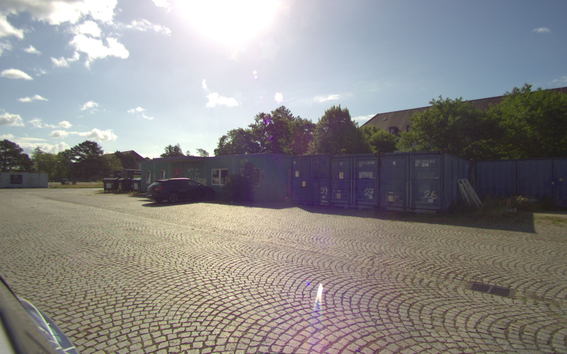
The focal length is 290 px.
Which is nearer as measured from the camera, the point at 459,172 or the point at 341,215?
the point at 341,215

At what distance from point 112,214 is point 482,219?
15106 millimetres

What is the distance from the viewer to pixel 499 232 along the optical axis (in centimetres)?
839

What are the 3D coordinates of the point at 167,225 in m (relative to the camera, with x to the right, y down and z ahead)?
(-3.72, 1.61, 9.88)

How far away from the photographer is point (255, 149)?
159 feet

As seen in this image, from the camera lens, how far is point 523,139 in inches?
992

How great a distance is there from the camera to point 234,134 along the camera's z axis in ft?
161

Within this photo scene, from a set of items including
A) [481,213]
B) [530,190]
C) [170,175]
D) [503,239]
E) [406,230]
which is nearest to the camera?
[503,239]

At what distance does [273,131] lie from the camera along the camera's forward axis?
48380 millimetres

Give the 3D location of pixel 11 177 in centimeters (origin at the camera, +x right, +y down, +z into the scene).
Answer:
(-4384, 27, 4826)

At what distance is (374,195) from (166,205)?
36.6ft

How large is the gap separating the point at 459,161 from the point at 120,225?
14.8m

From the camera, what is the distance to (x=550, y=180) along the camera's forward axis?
14815 mm

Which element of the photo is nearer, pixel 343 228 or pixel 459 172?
pixel 343 228

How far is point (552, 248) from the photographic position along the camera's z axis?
6552mm

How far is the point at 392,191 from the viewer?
1285cm

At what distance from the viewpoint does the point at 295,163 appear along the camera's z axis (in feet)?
53.6

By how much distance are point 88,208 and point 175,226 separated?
28.4ft

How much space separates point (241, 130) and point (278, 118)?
6.70 m

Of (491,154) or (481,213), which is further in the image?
(491,154)

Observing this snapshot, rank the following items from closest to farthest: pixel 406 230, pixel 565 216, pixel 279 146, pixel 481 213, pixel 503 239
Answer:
pixel 503 239 → pixel 406 230 → pixel 481 213 → pixel 565 216 → pixel 279 146

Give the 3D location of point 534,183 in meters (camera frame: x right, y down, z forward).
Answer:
(13.16, 0.35, 15.19)

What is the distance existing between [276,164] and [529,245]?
13675mm
